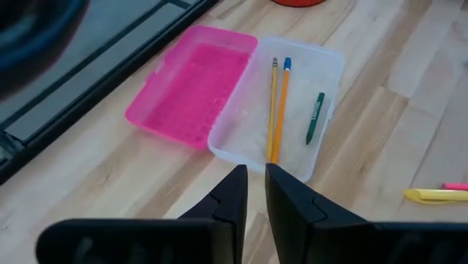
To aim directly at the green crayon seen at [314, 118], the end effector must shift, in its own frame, down.
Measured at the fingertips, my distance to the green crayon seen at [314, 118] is 9.7 inches.
